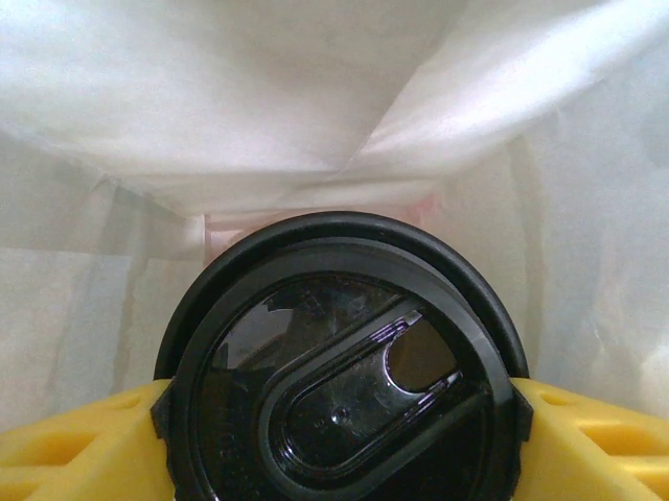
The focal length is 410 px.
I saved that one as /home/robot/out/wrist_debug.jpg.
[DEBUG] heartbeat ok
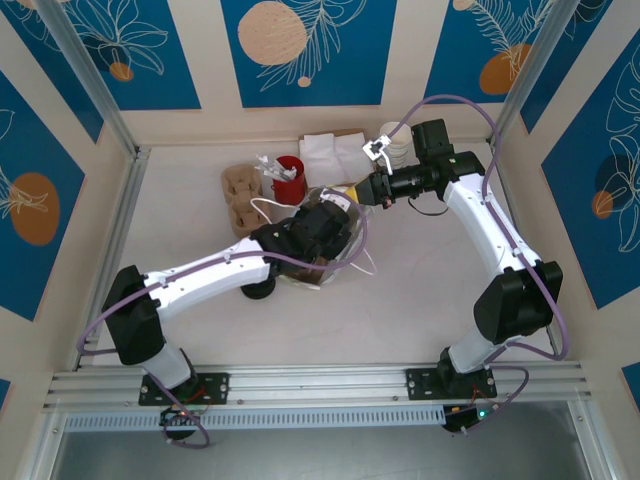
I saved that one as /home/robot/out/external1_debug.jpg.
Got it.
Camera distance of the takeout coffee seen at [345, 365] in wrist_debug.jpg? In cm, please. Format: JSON {"value_cm": 8.5}
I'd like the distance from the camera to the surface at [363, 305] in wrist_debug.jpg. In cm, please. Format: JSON {"value_cm": 8.6}
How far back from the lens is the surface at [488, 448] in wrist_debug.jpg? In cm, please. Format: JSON {"value_cm": 8.1}
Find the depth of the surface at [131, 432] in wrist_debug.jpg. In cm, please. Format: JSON {"value_cm": 6.9}
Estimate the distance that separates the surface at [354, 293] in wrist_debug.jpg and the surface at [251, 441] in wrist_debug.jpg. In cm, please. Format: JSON {"value_cm": 3.7}
